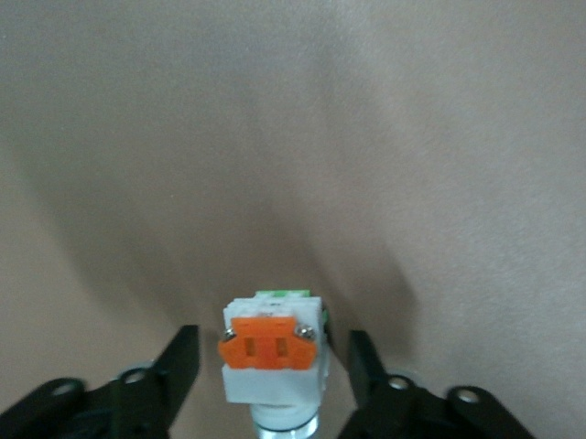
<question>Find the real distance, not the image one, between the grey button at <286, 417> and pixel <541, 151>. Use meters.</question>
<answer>Estimated: 0.130 m.</answer>
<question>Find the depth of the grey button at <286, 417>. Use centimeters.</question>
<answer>The grey button at <286, 417> sits about 12.6 cm away.</answer>
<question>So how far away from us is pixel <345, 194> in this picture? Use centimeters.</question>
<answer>13.7 cm or so.</answer>
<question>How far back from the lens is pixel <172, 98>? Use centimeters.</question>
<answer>Roughly 14.5 cm from the viewpoint.</answer>
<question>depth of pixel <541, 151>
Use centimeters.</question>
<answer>Depth: 12.1 cm.</answer>
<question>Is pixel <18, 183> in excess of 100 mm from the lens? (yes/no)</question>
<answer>Yes</answer>
